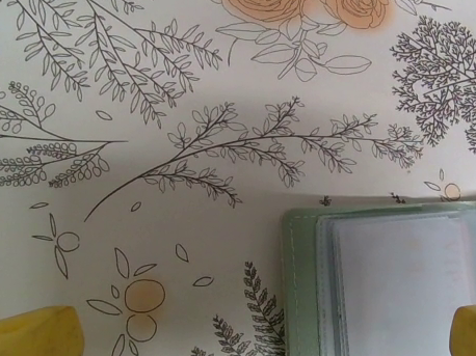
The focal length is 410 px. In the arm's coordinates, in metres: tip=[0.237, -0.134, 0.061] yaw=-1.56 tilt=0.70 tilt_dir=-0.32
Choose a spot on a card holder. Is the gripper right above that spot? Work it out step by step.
Card holder: pixel (405, 319)
Where the gripper would land: (243, 301)
Offset right in the picture ~ 0.057 m
Offset up in the picture ~ -0.009 m
Picture right, in the arm's axes = (cos(yaw), sin(yaw)) = (cos(-1.56), sin(-1.56)) = (0.011, -1.000)
Picture up, in the arm's axes = (-sin(yaw), cos(yaw)) = (1.000, 0.011)
Move = offset right * picture right + offset up * picture up = 0.057 * (0.011, -1.000) + (-0.009) * (1.000, 0.011) = (-0.008, -0.057) m
Target = tip + move = (0.237, -0.134) + (-0.008, -0.057) = (0.229, -0.191) m
Length of the move = sqrt((-0.008)**2 + (-0.057)**2) = 0.058 m
Lined up (within 0.02 m)? 0.058 >= 0.02, so no
